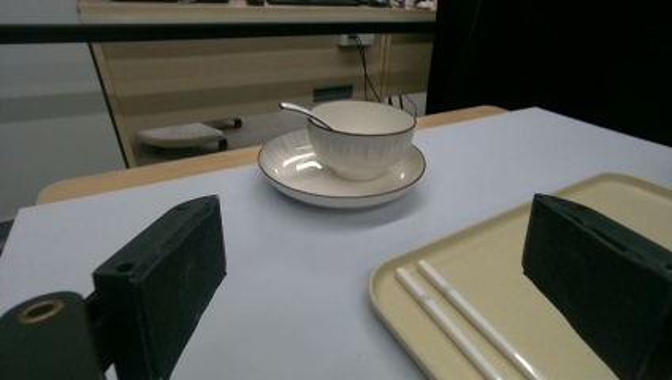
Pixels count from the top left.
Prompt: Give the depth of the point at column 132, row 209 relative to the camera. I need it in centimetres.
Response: approx. 32.8 centimetres

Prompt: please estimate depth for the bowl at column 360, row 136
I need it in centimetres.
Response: approx. 31.6 centimetres

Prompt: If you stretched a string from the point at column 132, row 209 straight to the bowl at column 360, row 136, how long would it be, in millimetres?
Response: approx. 228 millimetres

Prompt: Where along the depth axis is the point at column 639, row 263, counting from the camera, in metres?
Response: approx. 0.062 metres

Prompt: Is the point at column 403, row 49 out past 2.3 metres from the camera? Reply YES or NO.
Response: NO

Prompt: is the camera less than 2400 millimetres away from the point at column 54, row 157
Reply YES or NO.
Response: YES

